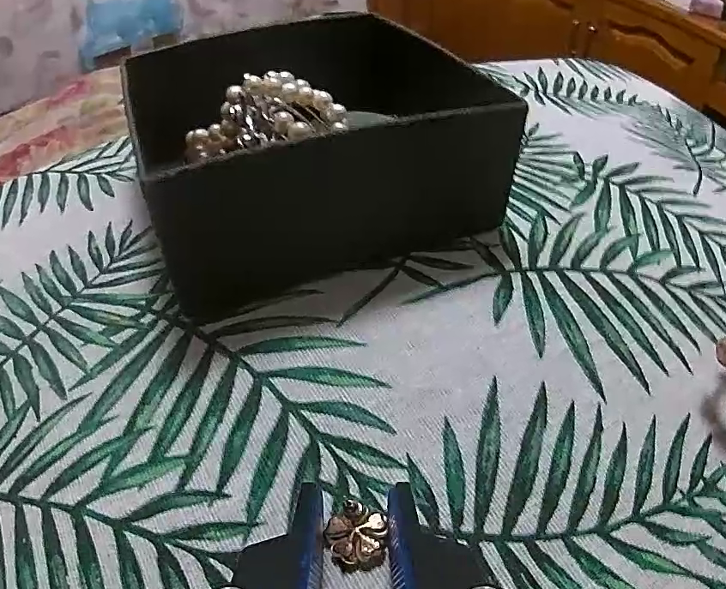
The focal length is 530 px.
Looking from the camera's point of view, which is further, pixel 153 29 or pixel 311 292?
pixel 153 29

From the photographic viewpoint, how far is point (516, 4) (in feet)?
4.561

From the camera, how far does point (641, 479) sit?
0.131 metres

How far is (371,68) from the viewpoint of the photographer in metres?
0.258

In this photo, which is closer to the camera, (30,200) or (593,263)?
(593,263)

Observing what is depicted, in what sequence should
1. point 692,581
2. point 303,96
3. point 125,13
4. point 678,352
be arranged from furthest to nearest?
point 125,13 → point 303,96 → point 678,352 → point 692,581

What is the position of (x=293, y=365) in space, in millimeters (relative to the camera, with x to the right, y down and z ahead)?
(-21, 22, 159)

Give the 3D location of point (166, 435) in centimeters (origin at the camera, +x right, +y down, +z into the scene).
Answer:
(-5.6, 3.9, 14.0)

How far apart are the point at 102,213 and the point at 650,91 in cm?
38.6

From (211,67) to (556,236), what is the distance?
0.570 feet

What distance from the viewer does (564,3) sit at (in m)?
1.235

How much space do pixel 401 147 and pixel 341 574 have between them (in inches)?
4.82

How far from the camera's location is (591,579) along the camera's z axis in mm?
112

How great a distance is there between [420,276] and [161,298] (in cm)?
9.3

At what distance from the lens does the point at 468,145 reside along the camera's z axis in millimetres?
170

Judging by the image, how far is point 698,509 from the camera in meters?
0.123

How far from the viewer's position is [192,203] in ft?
0.459
